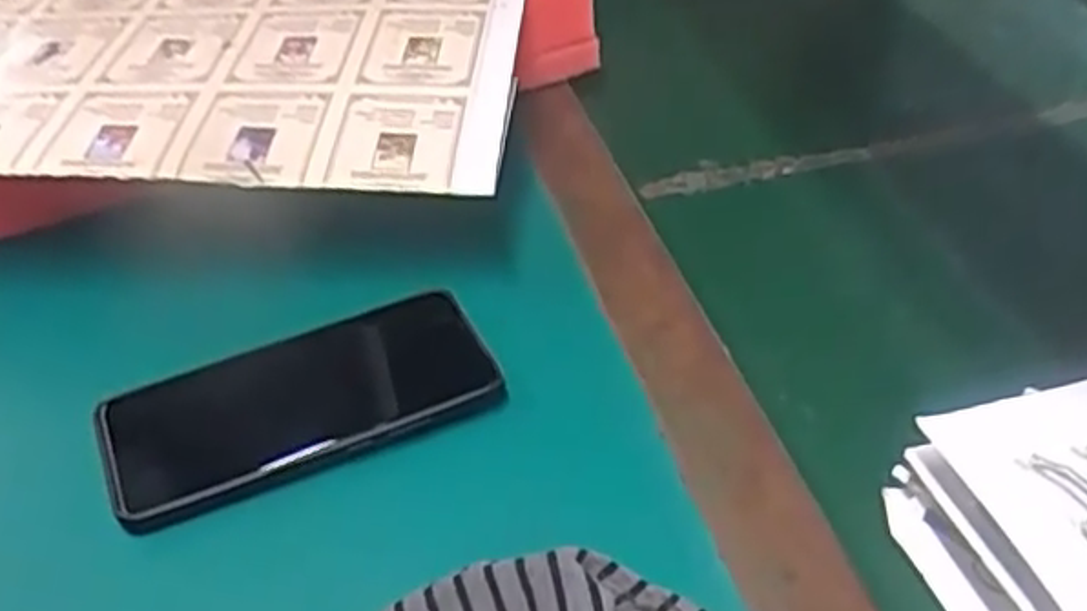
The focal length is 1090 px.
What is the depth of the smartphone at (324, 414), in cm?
46.5
